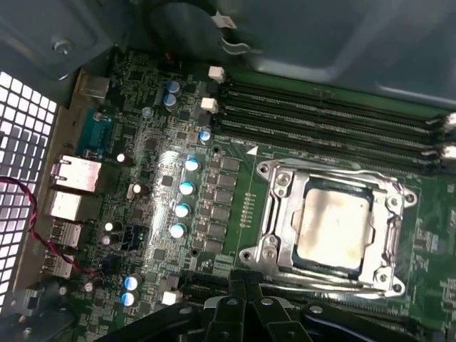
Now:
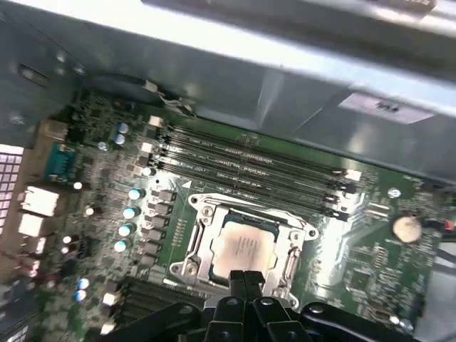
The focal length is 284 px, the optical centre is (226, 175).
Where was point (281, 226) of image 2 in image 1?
[374, 192]
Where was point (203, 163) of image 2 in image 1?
[271, 124]
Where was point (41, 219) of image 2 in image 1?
[79, 198]
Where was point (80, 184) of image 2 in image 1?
[122, 156]
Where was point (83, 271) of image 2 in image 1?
[127, 269]
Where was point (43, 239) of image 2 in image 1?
[78, 227]
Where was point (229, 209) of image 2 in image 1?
[309, 176]
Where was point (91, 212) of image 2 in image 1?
[138, 190]
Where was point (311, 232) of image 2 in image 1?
[409, 197]
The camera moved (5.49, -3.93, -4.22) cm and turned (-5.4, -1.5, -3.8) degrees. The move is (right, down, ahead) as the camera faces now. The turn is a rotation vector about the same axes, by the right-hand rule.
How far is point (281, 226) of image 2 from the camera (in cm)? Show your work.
In image 1: (374, 192)
Lens distortion: small
Corrected for the turn = (374, 192) rotated by (5.4, 1.5, 3.8) degrees = (383, 175)
Disparity in x = 383 - 281 = 102 px
Pixels from centre = 383 - 226 = 157 px
Depth = (focal length · move right - pixels from centre · move ahead) / disparity = (284 · 5.49 - 157 · (-4.22)) / 102 = (1559.16 - (-662.54)) / 102 = 2221.7 / 102 = 21.8 cm
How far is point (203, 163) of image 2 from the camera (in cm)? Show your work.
In image 1: (271, 124)
Lens distortion: small
Corrected for the turn = (271, 124) rotated by (5.4, 1.5, 3.8) degrees = (284, 99)
Disparity in x = 284 - 203 = 81 px
Pixels from centre = 284 - 226 = 58 px
Depth = (focal length · move right - pixels from centre · move ahead) / disparity = (284 · 5.49 - 58 · (-4.22)) / 81 = (1559.16 - (-244.76)) / 81 = 1803.92 / 81 = 22.3 cm
